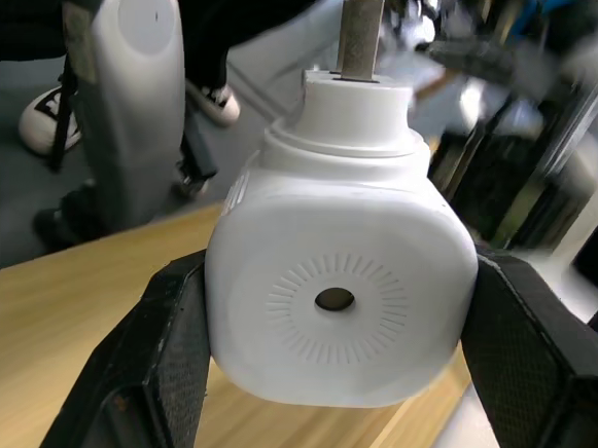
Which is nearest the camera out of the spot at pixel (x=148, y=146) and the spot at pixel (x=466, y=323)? The spot at pixel (x=466, y=323).
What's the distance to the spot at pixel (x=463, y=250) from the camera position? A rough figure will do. 8 cm.
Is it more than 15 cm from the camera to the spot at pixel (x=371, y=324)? No.
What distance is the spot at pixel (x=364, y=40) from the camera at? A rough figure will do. 8 cm.
